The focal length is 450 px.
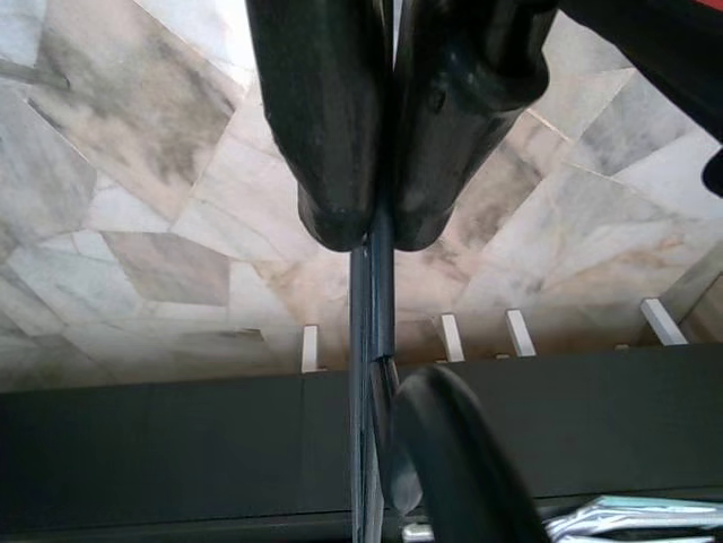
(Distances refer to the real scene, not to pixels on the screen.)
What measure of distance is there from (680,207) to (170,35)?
3.624ft

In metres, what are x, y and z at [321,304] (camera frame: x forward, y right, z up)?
(1.231, -0.106, -0.080)

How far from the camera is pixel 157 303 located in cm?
119.7

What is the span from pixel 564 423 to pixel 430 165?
39.99 inches

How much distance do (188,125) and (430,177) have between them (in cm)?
87.8

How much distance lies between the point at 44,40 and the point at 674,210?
4.219 feet

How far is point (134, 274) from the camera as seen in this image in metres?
1.114

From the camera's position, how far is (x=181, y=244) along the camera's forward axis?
1052 millimetres

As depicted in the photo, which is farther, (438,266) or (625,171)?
(438,266)

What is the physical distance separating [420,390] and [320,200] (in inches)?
1.31

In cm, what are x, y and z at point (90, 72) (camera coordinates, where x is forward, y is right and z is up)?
(76.9, -45.6, 34.0)

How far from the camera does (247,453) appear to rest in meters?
0.943

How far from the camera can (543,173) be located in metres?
0.946

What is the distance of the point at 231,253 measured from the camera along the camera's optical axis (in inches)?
42.51

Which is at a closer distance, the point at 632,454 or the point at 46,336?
the point at 632,454

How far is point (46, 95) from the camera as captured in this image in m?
0.794

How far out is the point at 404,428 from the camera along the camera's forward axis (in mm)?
61

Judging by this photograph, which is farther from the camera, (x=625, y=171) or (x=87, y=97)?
(x=625, y=171)

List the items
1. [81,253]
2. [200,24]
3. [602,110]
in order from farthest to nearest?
1. [81,253]
2. [602,110]
3. [200,24]

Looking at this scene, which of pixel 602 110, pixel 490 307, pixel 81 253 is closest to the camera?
pixel 602 110

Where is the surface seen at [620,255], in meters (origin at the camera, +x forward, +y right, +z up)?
(1.144, 0.656, 0.049)

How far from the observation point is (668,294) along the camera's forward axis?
1.266 metres

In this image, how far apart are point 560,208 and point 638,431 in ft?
1.613
